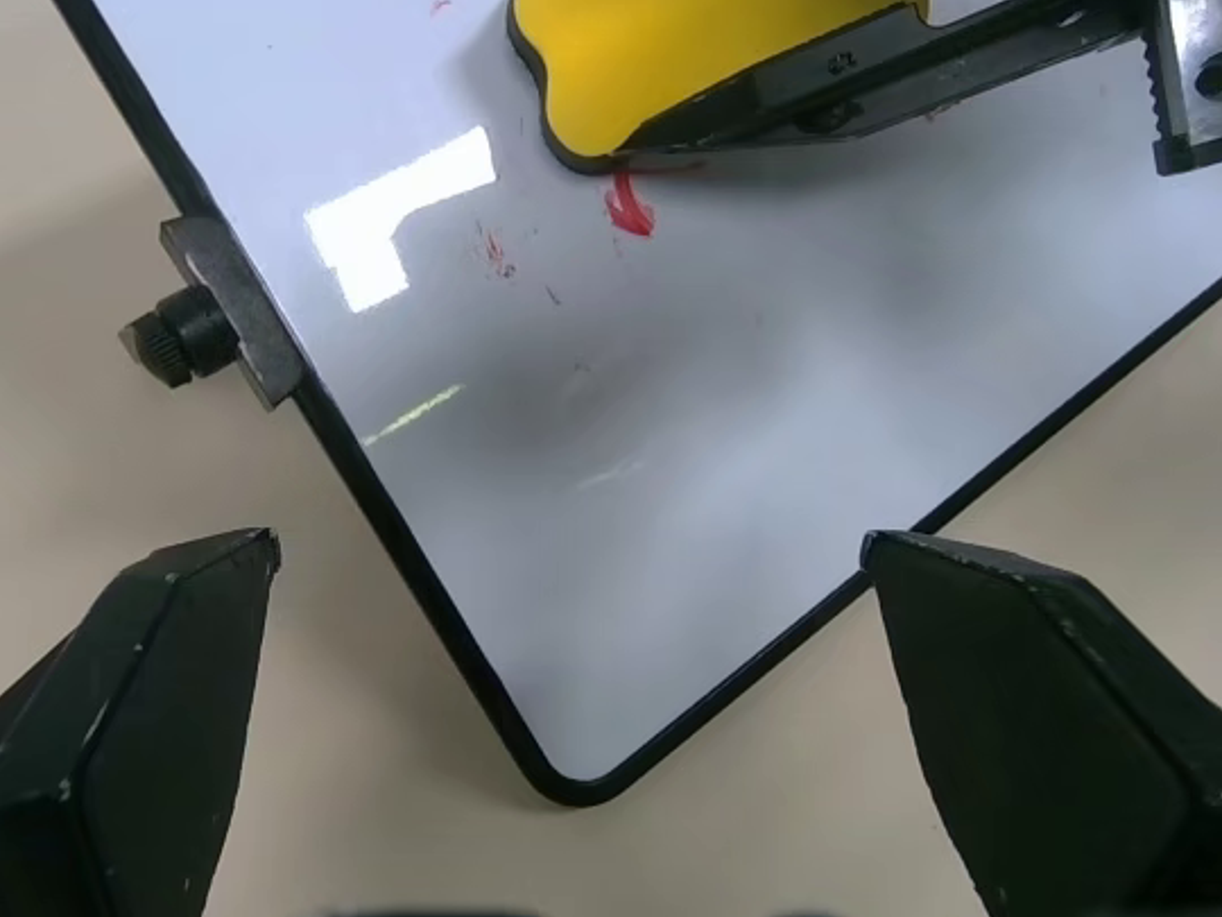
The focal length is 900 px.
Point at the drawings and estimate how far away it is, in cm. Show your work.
Position in the image: (630, 207)
Edge pixels: (612, 185), (645, 236)
Size in the image = √((645 - 612)² + (236 - 185)²) = 61 px
Real size ≈ 1.1 cm
Distance = focal length × real size / size in the image = 900 × 1.1 / 61 = 16.2 cm
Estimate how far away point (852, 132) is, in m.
0.14
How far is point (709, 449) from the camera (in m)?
0.16
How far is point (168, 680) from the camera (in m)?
0.07
